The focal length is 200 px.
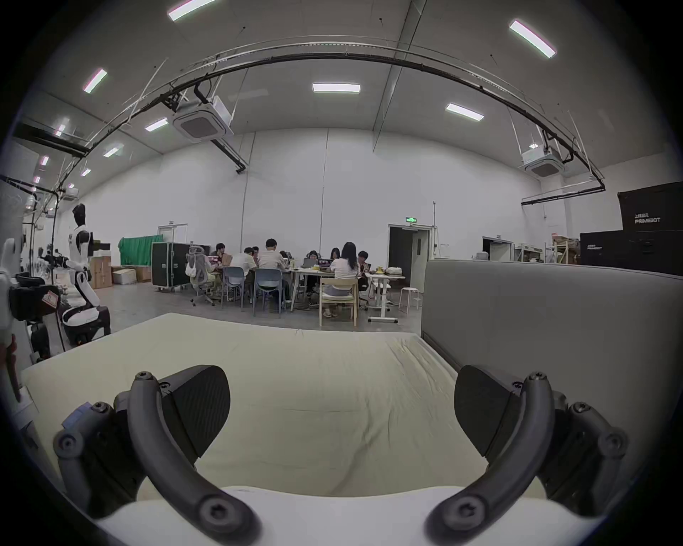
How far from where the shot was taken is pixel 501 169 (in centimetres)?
601.5

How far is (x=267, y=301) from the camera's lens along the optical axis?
390.9 centimetres

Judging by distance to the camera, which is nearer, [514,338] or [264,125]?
[514,338]

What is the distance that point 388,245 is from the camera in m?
6.162

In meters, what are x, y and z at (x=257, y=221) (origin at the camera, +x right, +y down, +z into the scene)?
(-2.655, -1.646, 5.939)

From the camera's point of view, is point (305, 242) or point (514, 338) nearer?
point (514, 338)

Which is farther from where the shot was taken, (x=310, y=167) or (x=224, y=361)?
(x=310, y=167)

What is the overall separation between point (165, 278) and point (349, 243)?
4735mm

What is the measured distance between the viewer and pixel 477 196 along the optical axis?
6086 millimetres

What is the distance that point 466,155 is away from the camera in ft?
19.508

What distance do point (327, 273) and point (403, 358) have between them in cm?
247.7

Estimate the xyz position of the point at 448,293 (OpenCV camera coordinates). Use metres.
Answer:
(0.552, 0.105, 0.953)

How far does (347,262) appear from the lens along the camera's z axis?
288.8 cm

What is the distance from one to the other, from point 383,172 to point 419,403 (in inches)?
260.80

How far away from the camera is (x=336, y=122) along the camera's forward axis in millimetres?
5470

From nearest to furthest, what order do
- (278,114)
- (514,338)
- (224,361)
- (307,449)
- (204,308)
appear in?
(307,449), (514,338), (224,361), (204,308), (278,114)

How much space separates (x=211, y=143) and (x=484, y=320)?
29.575 feet

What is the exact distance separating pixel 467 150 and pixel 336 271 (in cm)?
757.6

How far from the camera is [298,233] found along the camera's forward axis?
6.009 meters

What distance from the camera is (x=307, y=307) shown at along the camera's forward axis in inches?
158.65

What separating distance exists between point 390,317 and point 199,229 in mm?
6727

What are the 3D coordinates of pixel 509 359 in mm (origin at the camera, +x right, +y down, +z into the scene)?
(542, 276, 466)

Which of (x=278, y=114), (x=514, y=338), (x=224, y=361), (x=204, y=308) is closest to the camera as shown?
(x=514, y=338)
